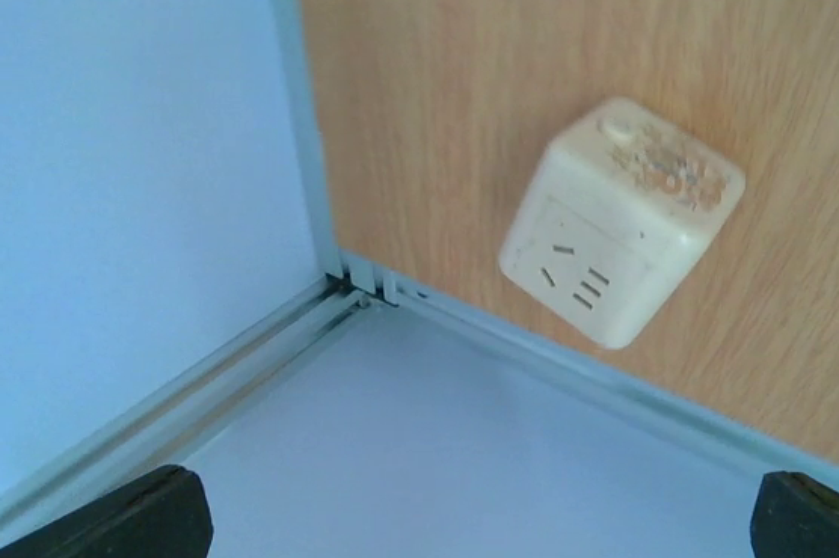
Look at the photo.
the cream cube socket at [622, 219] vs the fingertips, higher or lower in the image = higher
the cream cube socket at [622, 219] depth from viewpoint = 17 centimeters
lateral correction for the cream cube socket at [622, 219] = 4 centimeters right
